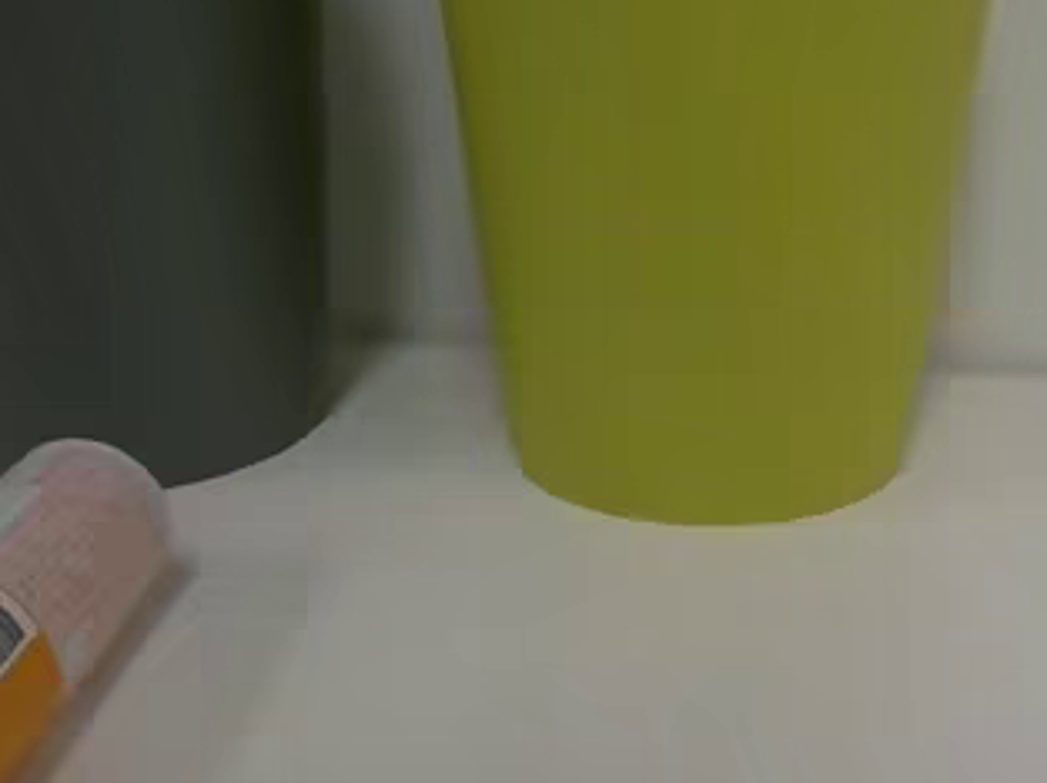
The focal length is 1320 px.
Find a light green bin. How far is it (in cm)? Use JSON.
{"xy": [714, 115], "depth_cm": 38.7}
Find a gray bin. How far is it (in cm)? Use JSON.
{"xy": [105, 132], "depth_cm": 41.8}
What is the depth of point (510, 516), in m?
0.469
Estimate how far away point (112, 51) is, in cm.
40.6
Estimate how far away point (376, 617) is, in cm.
40.8
